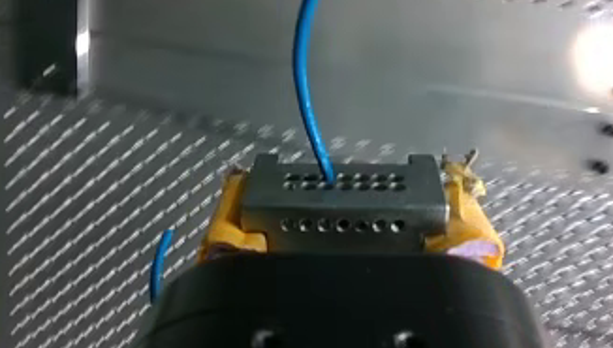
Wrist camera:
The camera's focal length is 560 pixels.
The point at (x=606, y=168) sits 45.1 centimeters from the camera.
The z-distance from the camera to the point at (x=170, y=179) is 50.9 centimeters.
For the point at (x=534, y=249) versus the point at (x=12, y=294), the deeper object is the point at (x=12, y=294).
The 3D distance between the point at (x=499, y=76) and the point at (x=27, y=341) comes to 51.2 centimeters.
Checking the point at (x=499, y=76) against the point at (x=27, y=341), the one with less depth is the point at (x=499, y=76).
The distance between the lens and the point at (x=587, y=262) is 47.7 centimeters.
